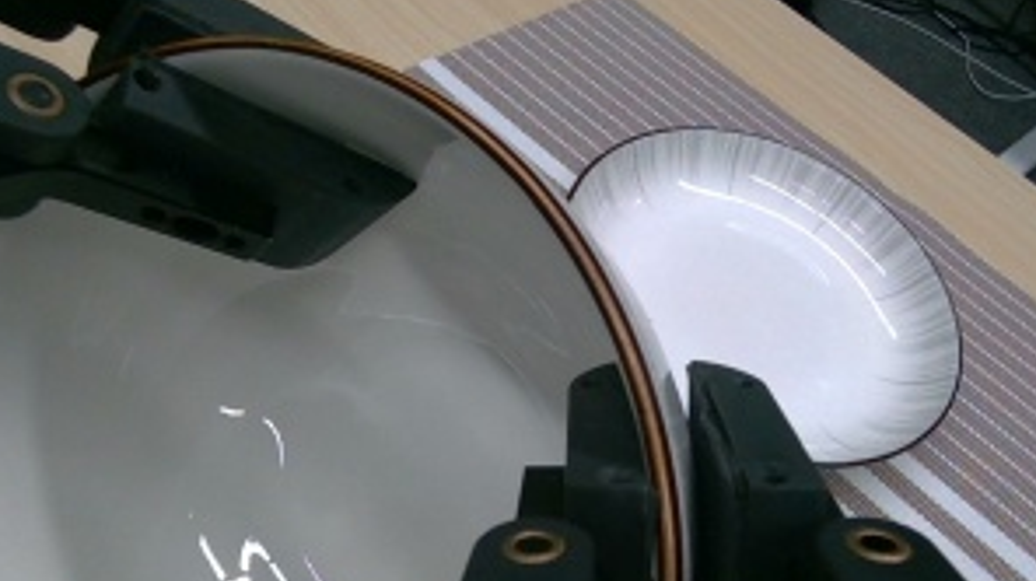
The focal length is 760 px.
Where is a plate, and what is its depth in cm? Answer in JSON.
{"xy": [778, 271], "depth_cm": 36.3}
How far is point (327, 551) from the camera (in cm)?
13.0
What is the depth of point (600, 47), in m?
0.438
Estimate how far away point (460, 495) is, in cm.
12.7
